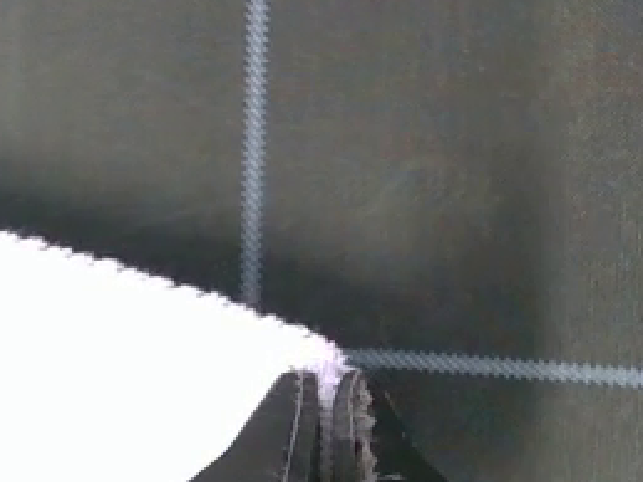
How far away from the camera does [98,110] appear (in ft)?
0.673

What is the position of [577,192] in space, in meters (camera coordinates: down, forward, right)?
(-0.009, 0.174, 0.046)

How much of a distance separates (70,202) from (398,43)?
7.7 cm

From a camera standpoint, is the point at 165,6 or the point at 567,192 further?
the point at 165,6

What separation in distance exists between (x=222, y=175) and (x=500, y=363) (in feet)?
0.218

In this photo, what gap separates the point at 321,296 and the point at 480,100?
4.8 cm

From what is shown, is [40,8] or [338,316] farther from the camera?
[40,8]

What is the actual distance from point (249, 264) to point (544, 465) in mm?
69

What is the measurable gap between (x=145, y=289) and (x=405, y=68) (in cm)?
6.3

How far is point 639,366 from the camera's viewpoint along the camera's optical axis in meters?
0.171

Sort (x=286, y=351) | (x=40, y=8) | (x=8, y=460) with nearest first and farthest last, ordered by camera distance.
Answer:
(x=286, y=351), (x=8, y=460), (x=40, y=8)

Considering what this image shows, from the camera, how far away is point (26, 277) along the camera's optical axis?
182 millimetres

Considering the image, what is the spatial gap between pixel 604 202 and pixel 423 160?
34mm

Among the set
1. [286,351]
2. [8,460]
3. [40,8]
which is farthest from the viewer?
[40,8]

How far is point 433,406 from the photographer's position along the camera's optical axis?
0.183m

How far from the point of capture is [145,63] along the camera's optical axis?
0.202 meters

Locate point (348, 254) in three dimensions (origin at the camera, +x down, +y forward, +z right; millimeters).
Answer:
(3, 188, 5)

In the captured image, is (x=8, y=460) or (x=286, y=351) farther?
(x=8, y=460)

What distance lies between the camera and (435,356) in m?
0.183

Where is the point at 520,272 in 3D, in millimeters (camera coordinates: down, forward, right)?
(6, 178, 36)

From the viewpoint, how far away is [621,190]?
0.172 meters

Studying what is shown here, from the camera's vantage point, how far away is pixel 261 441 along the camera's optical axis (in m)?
0.113

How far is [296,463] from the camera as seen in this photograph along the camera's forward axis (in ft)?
0.366
